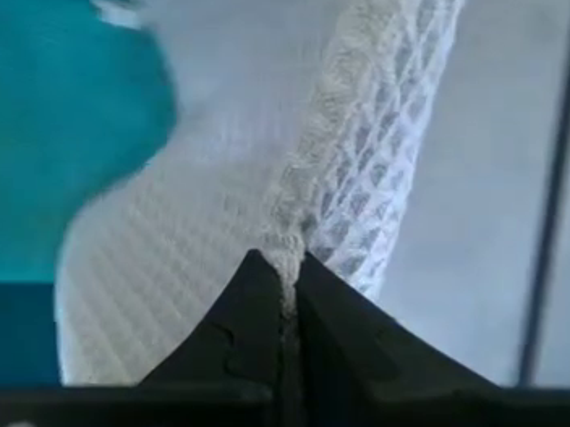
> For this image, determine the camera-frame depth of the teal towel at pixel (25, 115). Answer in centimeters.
22.8
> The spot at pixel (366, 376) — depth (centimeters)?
6.2
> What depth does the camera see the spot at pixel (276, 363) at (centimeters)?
6.5
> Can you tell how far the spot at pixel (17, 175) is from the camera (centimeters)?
22.9
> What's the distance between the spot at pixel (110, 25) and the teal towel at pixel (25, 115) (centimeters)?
5.9
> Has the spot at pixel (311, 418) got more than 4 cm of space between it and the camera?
yes
